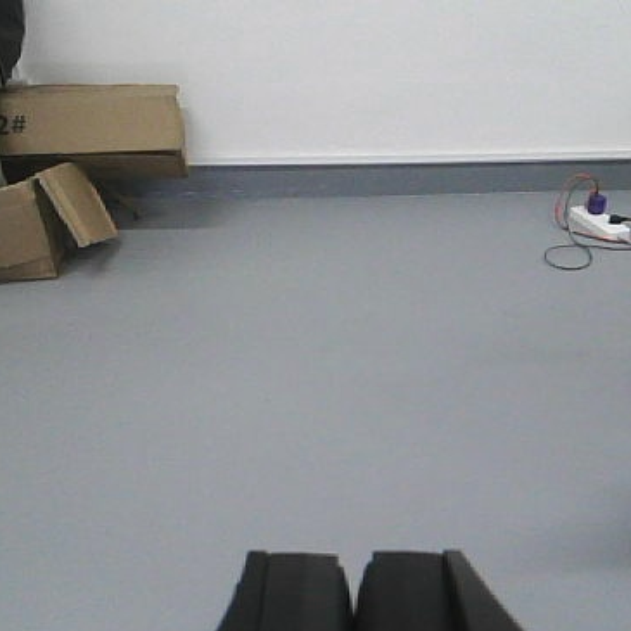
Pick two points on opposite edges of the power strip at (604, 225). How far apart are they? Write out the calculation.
Physical size ≈ 17.9 cm
Edge pixels: (570, 217), (628, 231)
Size in pixels = √((628 - 570)² + (231 - 217)²) = 60 px
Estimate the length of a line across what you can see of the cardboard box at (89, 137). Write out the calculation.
Physical size ≈ 25.3 cm
Edge pixels: (89, 85), (89, 173)
Size in pixels = 173 - 85 = 88 px
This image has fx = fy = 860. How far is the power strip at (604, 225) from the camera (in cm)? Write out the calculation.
Distance from the camera = focal length × physical size / size in pixels = 860 × 17.9 / 60 = 256.6 cm
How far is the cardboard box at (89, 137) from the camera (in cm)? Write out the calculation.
Distance from the camera = focal length × physical size / size in pixels = 860 × 25.3 / 88 = 247.2 cm
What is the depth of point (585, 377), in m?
1.884
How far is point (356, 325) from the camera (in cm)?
206.7
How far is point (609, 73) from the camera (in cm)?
264.4
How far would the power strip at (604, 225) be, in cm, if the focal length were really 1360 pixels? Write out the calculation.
Distance from the camera = focal length × physical size / size in pixels = 1360 × 17.9 / 60 = 405.7 cm
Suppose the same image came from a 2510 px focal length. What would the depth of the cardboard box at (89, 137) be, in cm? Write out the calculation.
Distance from the camera = focal length × physical size / size in pixels = 2510 × 25.3 / 88 = 721.6 cm
